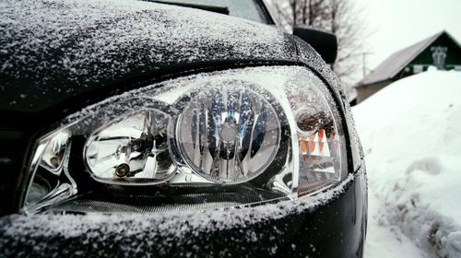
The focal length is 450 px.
**Could you tell me how long the car side mirror near (319,42) is in the real world, in feet? Answer in JSON.**
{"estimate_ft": 0.7}

**What's the depth to the car side mirror near (319,42), in feet? Answer in JSON.**
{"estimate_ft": 6.1}

